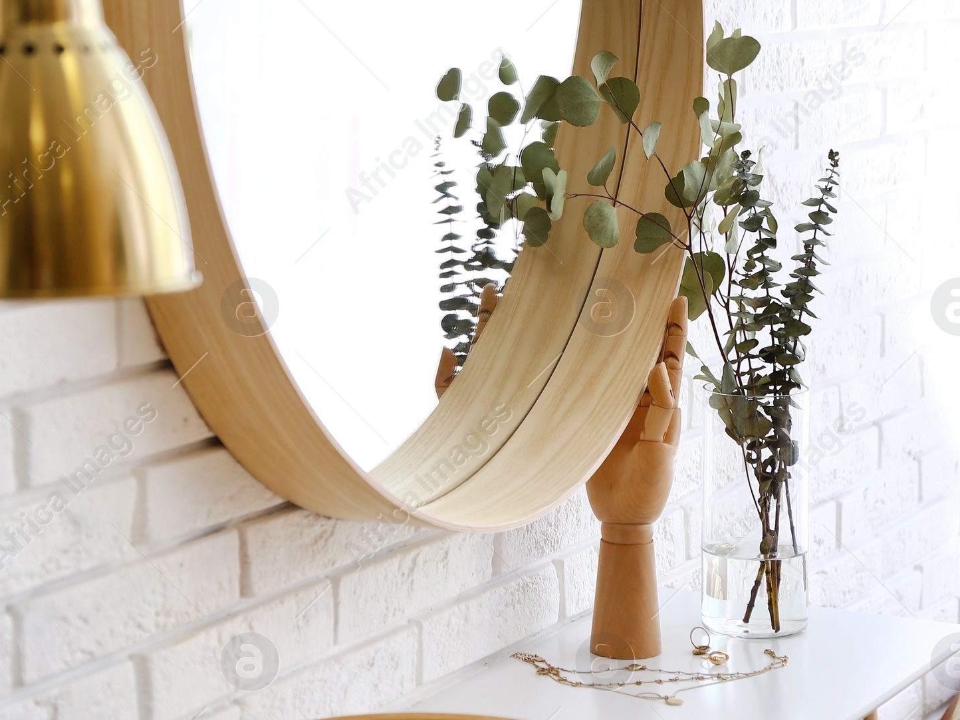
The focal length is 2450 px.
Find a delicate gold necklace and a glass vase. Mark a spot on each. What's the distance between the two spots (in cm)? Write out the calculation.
Delicate gold necklace: pixel (643, 682), depth ~ 172.9 cm
Glass vase: pixel (756, 518), depth ~ 185.1 cm
Gap across the image ~ 13.7 cm
Depth gap = 185.1 - 172.9 = 12.2 cm
Total distance = sqrt(gap across the image**2 + depth gap**2) = sqrt(13.7**2 + 12.2**2) = 18.3 cm
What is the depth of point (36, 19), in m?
1.11
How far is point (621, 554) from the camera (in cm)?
178.1
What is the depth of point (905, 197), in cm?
243.5
